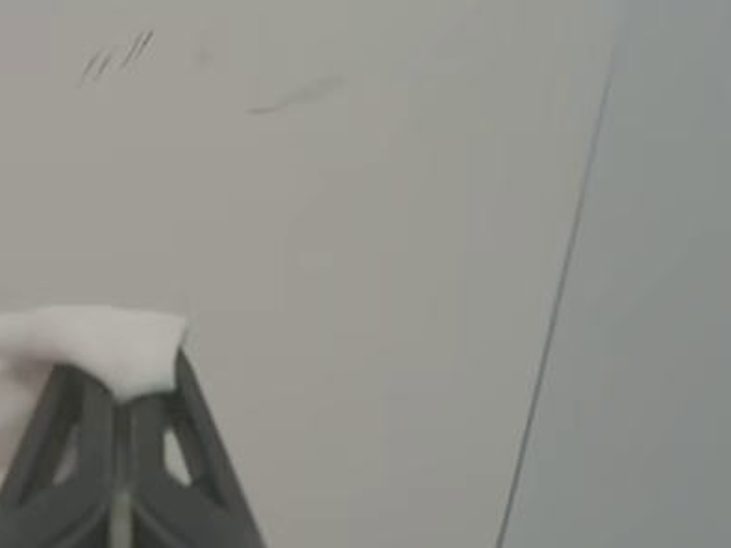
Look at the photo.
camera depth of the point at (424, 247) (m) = 0.49
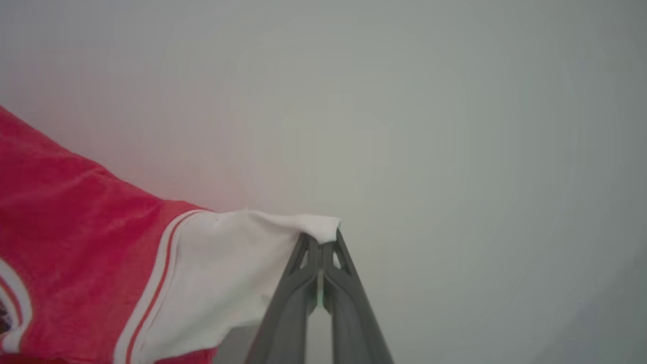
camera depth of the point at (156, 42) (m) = 0.20
